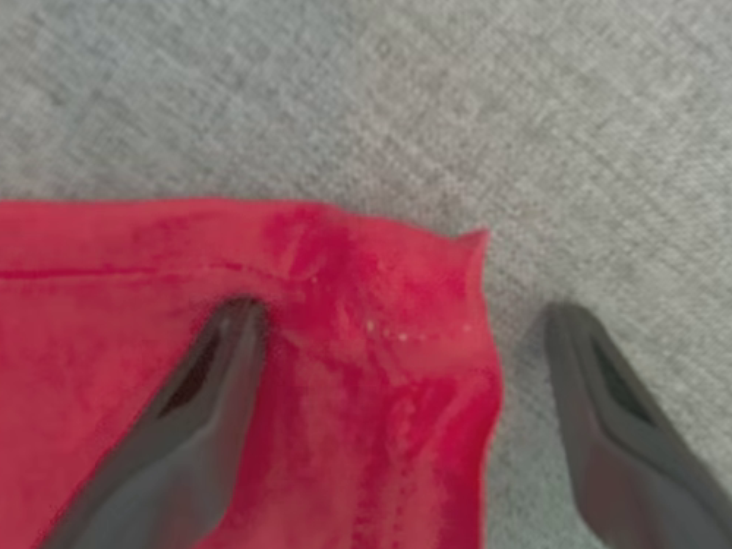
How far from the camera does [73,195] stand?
0.084 meters

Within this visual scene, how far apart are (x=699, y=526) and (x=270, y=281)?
2.11 inches

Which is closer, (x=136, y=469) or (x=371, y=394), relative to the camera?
(x=136, y=469)

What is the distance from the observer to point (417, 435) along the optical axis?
9.6 centimetres

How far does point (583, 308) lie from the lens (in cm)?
9.2

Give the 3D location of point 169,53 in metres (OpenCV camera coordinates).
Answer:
(-0.022, -0.025, 0.081)

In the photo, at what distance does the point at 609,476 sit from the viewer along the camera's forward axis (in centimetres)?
7.7

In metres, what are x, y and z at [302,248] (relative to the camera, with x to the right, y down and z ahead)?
(-0.008, -0.003, 0.087)

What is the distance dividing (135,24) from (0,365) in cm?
4.7

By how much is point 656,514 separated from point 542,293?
32 millimetres

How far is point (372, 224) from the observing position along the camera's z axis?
87mm

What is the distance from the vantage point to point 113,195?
84 mm

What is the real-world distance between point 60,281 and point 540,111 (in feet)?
0.206

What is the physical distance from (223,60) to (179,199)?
17 millimetres

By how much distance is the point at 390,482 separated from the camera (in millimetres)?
98

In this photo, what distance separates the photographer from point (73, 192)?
84 mm

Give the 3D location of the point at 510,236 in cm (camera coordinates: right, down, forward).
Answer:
(1.8, -0.5, 9.0)

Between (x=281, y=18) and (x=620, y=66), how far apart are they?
1.62 inches

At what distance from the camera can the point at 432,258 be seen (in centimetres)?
8.8
